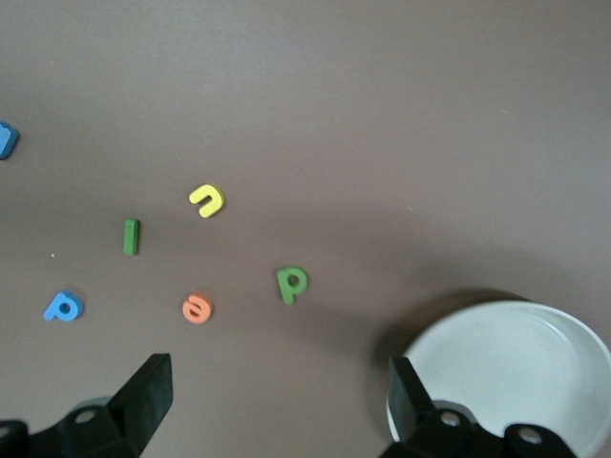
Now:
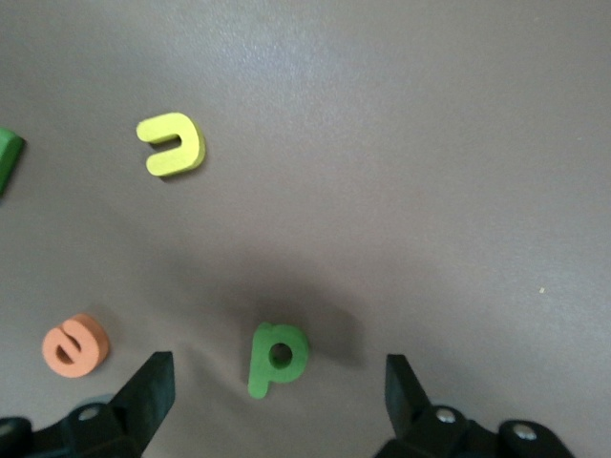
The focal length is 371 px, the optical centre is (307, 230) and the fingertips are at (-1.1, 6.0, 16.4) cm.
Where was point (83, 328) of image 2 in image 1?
[198, 298]
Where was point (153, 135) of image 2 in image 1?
[197, 199]
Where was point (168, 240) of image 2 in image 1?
[221, 245]
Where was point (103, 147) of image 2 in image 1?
[175, 211]
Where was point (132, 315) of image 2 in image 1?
[217, 285]
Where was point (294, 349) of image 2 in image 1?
[298, 276]
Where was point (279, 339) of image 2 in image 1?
[290, 273]
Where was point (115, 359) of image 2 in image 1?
[217, 307]
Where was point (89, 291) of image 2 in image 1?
[193, 280]
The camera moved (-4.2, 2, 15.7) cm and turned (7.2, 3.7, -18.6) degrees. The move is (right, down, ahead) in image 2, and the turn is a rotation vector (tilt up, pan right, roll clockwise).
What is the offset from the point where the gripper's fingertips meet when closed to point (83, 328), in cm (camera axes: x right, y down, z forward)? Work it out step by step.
Match in image 1: (198, 298)
Lens distortion: small
Without the rotation = (198, 298) rotated by (-7.2, -3.7, 18.6) degrees = (144, 304)
Parallax in x = 144 − 83 = 61 px
Pixels from centre = 144 − 307 = -163 px
Depth = (focal length × move right − pixels from centre × move ahead) / parallax = (371 × (-4.2) − (-163) × 15.7) / 61 = (-1558.2 − (-2559.1)) / 61 = 1000.9 / 61 = 16.4 cm
Right of the camera = (x − centre x) × depth / focal length = (83 − 307) × 16.4 / 371 = -9.9 cm
Down from the camera = (y − centre y) × depth / focal length = (328 − 230) × 16.4 / 371 = 4.3 cm
Offset = (right, down, depth) − fingertips = (-9.9, 4.3, 16.4) − (-1.1, 6.0, 16.4) = (-8.8, -1.7, 0.0) cm
If I closed now, would that point be between the fingertips? no
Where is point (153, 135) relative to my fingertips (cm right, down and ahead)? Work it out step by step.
Match in image 1: (197, 199)
Lens distortion: small
Without the rotation = (197, 199) rotated by (-7.2, -3.7, 18.6) degrees = (180, 207)
Parallax in y = 207 − 135 = 72 px
Pixels from centre = 207 − 230 = -23 px
Depth = (focal length × move down − pixels from centre × move ahead) / parallax = (371 × 2 − (-23) × 15.7) / 72 = (742 − (-361.1)) / 72 = 1103.1 / 72 = 15.3 cm
Right of the camera = (x − centre x) × depth / focal length = (153 − 307) × 15.3 / 371 = -6.4 cm
Down from the camera = (y − centre y) × depth / focal length = (135 − 230) × 15.3 / 371 = -3.9 cm
Offset = (right, down, depth) − fingertips = (-6.4, -3.9, 15.3) − (-1.1, 6.0, 16.4) = (-5.3, -9.9, -1.1) cm
If I closed now, would that point be between the fingertips? no
